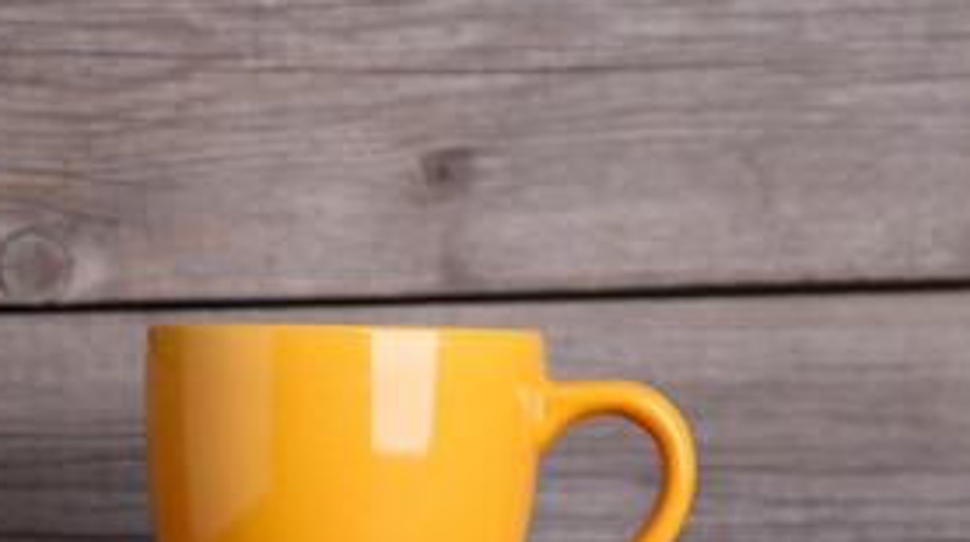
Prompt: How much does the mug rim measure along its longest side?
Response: I'd guess 3.2 inches.

